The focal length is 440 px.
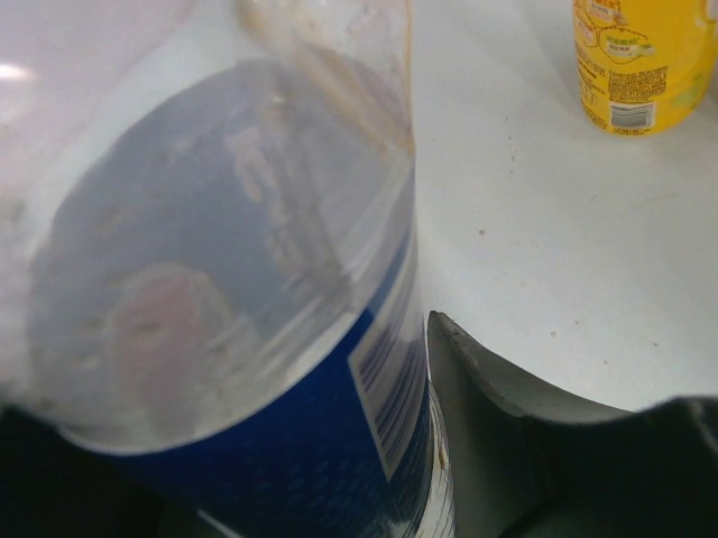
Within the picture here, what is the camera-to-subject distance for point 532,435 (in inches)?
2.44

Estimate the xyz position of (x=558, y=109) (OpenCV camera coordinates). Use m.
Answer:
(0.135, -0.113, 0.301)

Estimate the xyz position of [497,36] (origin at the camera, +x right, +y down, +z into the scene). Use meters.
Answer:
(0.103, -0.181, 0.334)

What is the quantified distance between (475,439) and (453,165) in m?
0.271

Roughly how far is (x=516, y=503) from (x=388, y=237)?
268 millimetres

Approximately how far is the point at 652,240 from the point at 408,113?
0.662ft

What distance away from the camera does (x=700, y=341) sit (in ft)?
0.789

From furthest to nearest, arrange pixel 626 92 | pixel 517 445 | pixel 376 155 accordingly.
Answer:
pixel 376 155
pixel 626 92
pixel 517 445

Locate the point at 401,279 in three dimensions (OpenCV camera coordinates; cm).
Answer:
(2.8, 0.5, 32.8)

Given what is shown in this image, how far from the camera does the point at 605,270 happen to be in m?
0.270

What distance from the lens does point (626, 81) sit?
222 millimetres

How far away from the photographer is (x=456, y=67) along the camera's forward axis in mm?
347

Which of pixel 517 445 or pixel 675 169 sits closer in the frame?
pixel 517 445

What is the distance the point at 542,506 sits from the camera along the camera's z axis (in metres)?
0.063

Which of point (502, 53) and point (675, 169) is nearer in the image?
point (675, 169)

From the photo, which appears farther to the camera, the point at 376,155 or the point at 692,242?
the point at 376,155

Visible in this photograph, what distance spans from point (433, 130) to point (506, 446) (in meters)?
0.309

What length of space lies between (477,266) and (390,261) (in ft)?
0.205

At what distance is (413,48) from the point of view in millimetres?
370

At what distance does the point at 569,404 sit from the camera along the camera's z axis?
7.9cm

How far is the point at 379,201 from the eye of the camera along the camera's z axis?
1.105 ft

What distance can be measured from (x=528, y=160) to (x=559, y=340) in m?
0.125

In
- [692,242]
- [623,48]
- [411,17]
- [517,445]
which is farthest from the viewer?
[411,17]
